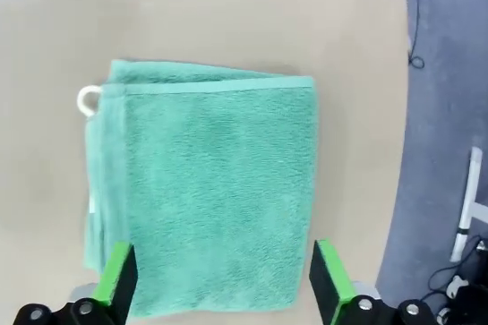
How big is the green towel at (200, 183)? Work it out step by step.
Real size ~ 19.3 cm
Opposite edges: (198, 309), (203, 66)
Apparent size = sqrt((203 - 198)**2 + (309 - 66)**2) = 243 px
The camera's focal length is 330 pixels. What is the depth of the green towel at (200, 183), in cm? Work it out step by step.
Distance = focal length * real size / apparent size = 330 * 19.3 / 243 = 26.2 cm
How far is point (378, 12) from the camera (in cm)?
24.0
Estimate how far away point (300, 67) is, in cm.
24.9
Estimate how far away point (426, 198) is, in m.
1.06
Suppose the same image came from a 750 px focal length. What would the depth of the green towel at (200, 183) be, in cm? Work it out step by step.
Distance = focal length * real size / apparent size = 750 * 19.3 / 243 = 59.6 cm
